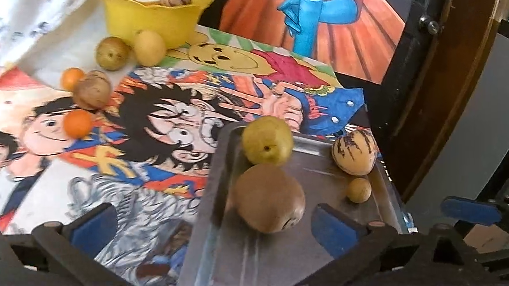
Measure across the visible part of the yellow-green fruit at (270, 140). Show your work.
Physical span ≈ 5.1 cm
Endpoints: (242, 140), (293, 140)
Span in pixels = 293 − 242 = 51 px
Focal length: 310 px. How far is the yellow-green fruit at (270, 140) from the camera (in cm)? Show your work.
Distance from the camera = focal length × physical span ÷ span in pixels = 310 × 5.1 ÷ 51 = 31.0 cm
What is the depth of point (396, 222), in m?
0.255
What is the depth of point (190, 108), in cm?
38.6
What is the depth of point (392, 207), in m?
0.273
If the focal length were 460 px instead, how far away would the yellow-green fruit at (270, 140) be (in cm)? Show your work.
Distance from the camera = focal length × physical span ÷ span in pixels = 460 × 5.1 ÷ 51 = 46.0 cm
